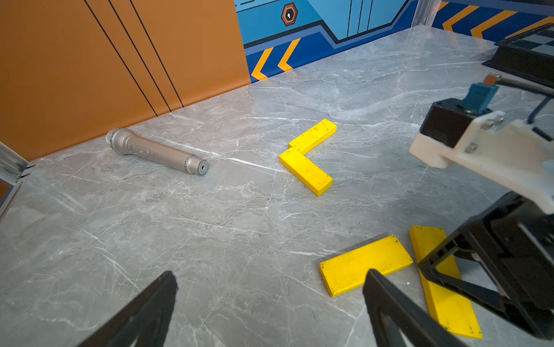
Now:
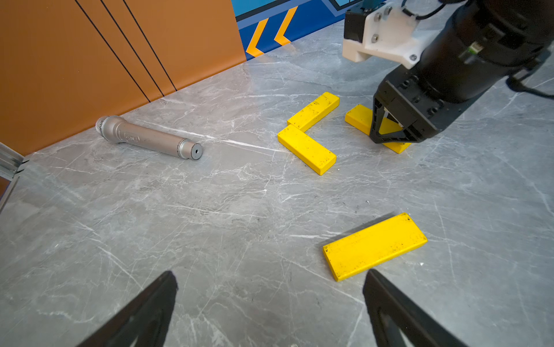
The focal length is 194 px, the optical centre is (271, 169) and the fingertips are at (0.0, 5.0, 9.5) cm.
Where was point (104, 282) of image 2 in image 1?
[108, 290]
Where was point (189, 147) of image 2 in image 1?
[196, 163]
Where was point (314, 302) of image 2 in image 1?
[311, 316]
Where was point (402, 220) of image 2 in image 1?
[391, 242]
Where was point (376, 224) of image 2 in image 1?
[368, 244]
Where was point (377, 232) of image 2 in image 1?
[369, 252]
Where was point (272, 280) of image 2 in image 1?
[271, 293]
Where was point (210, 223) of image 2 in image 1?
[213, 237]
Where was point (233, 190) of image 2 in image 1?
[236, 206]
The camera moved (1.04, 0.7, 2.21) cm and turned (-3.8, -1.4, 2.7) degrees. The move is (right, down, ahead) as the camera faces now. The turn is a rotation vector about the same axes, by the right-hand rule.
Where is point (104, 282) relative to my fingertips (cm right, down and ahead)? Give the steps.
Match in image 1: (108, 290)
Lens distortion: small
With the camera's turn undone = (108, 290) rotated by (3.8, 1.4, -2.7) degrees = (127, 278)
Shift in x = 127 - 104 = 23 px
Pixels from centre = 127 - 271 = -144 px
Depth = (focal length · move right - pixels from centre · move ahead) / shift = (194 · 1.04 - (-144) · 2.21) / 23 = (201.76 - (-318.24)) / 23 = 520 / 23 = 22.6 cm
Right of the camera ≈ -19.4 cm
Down from the camera ≈ 12.3 cm
Offset = (right, down, depth) - fingertips = (-19.4, 12.3, 22.6) - (0.0, 5.0, 9.5) = (-19.4, 7.3, 13.1) cm
Between the fingers? no
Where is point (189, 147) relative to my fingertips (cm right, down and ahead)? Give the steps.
Match in image 1: (196, 163)
Lens distortion: small
With the camera's turn undone = (196, 163) rotated by (3.8, 1.4, -2.7) degrees = (201, 154)
Shift in x = 201 - 189 = 12 px
Pixels from centre = 201 - 271 = -70 px
Depth = (focal length · move right - pixels from centre · move ahead) / shift = (194 · 1.04 - (-70) · 2.21) / 12 = (201.76 - (-154.7)) / 12 = 356.46 / 12 = 29.7 cm
Right of the camera ≈ -12.6 cm
Down from the camera ≈ -3.2 cm
Offset = (right, down, depth) - fingertips = (-12.6, -3.2, 29.7) - (0.0, 5.0, 9.5) = (-12.6, -8.2, 20.2) cm
Between the fingers? no
